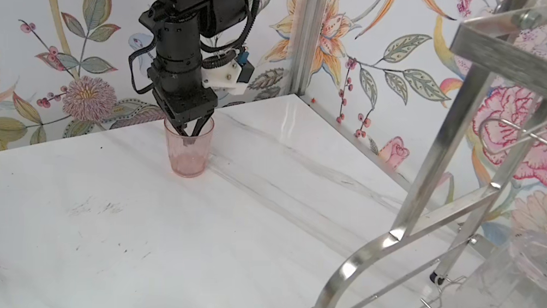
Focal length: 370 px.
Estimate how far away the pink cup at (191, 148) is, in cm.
56.3
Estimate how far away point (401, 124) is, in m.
0.65
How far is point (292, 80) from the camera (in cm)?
84.3
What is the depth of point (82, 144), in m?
0.60
